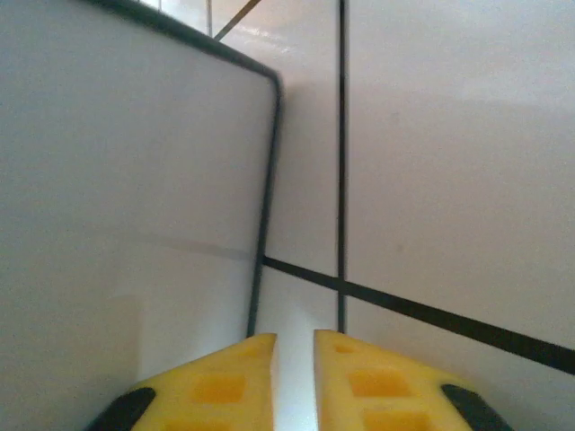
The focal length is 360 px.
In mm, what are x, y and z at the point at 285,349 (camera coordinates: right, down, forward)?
(-1, 47, 126)

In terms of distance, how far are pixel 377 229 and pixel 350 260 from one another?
0.013 metres

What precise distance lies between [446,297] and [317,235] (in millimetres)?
44

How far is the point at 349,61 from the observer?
92 millimetres

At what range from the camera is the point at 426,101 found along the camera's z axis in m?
0.073

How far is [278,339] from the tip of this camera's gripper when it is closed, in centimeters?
3.8

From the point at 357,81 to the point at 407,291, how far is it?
0.174 ft

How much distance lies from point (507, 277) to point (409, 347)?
1.13 inches

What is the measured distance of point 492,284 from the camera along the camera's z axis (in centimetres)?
6.4

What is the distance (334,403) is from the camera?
5.9cm

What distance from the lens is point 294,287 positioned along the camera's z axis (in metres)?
0.120

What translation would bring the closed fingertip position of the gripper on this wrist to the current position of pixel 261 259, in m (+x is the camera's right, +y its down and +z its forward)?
(-0.012, -0.019, 0.040)

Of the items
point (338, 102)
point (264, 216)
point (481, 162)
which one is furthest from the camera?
point (264, 216)

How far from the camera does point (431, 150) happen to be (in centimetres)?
7.3

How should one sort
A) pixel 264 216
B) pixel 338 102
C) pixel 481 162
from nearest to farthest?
pixel 481 162
pixel 338 102
pixel 264 216

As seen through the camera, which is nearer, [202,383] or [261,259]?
[202,383]

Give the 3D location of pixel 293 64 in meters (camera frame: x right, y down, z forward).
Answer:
(0.002, -0.050, 0.114)

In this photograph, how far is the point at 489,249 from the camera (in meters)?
0.064

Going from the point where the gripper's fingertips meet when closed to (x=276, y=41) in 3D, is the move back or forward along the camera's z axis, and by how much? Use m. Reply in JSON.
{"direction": "forward", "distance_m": 0.028}

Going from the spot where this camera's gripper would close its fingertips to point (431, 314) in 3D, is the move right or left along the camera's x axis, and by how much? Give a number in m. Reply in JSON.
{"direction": "right", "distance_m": 0.028}

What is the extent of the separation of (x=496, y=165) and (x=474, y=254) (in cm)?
1.7

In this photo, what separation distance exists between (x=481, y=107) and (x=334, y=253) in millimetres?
52

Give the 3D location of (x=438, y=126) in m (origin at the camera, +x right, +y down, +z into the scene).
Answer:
(0.030, -0.019, 0.071)

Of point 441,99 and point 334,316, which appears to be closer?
point 441,99

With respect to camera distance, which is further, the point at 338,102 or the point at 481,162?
the point at 338,102

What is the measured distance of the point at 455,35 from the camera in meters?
0.067

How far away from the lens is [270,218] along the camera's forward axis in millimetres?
130
